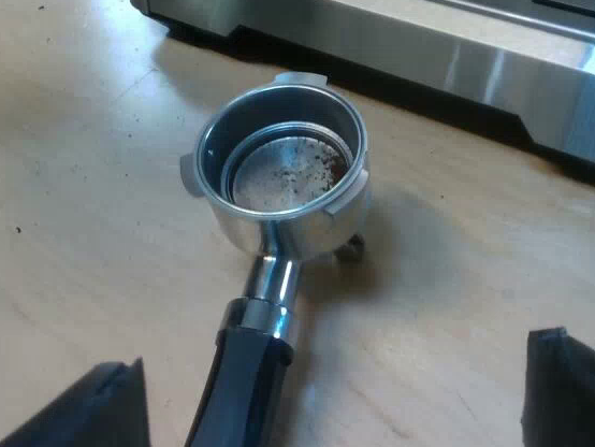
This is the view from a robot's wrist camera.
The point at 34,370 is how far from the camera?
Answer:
25.7 centimeters
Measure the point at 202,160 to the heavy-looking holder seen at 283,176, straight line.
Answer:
3.2 centimeters
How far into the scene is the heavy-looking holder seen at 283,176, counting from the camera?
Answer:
24.2 centimeters
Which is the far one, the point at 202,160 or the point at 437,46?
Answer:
The point at 437,46
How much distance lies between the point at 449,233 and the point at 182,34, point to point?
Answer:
21.2 centimeters
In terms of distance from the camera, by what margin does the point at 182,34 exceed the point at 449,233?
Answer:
12.2 centimeters
